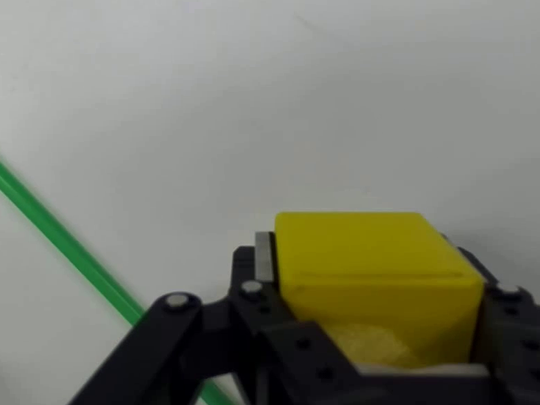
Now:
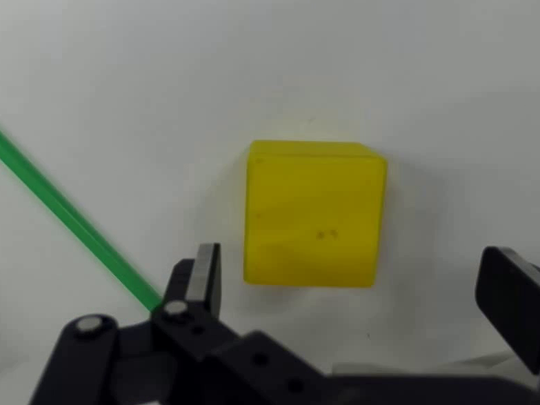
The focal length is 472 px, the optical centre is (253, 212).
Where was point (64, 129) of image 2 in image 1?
[117, 209]
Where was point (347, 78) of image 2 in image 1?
[401, 145]
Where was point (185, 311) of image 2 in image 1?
on the gripper
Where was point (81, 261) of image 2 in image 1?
hidden
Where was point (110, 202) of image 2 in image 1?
[162, 282]
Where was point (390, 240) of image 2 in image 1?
hidden
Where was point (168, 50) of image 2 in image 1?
[221, 126]
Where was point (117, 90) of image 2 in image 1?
[171, 168]
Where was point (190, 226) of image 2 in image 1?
hidden
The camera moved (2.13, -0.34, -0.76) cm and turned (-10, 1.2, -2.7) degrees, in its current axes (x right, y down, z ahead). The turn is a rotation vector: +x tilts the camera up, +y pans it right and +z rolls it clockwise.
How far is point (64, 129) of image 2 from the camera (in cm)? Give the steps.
Match in image 1: (117, 209)
Lens distortion: small
With the camera's turn undone = (117, 209) rotated by (10, -1.2, 2.7) degrees = (106, 119)
Shift in x = 106 - 64 = 42 px
Pixels from centre = 106 - 253 = -147 px
Depth = (focal length × move right - pixels from centre × move ahead) / shift = (472 × 2.13 - (-147) × (-0.76)) / 42 = (1005.36 - 111.72) / 42 = 893.64 / 42 = 21.3 cm
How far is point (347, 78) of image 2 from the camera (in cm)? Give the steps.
Match in image 1: (401, 145)
Lens distortion: small
With the camera's turn undone = (401, 145) rotated by (10, -1.2, 2.7) degrees = (401, 66)
Shift in x = 401 - 347 = 54 px
Pixels from centre = 401 - 253 = 148 px
Depth = (focal length × move right - pixels from centre × move ahead) / shift = (472 × 2.13 - 148 × (-0.76)) / 54 = (1005.36 - (-112.48)) / 54 = 1117.84 / 54 = 20.7 cm
